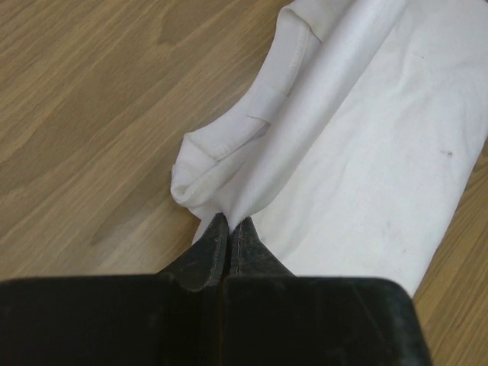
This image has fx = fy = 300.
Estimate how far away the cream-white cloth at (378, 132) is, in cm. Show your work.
Real size ≈ 18.8 cm
Endpoints: (251, 85), (471, 167)
Size in the image = √((471 - 251)² + (167 - 85)²) = 235 px
Distance from the camera = focal length × real size / size in the image = 300 × 18.8 / 235 = 24.0 cm
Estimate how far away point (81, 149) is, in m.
0.209
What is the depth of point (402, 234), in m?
0.223
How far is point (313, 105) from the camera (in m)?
0.137
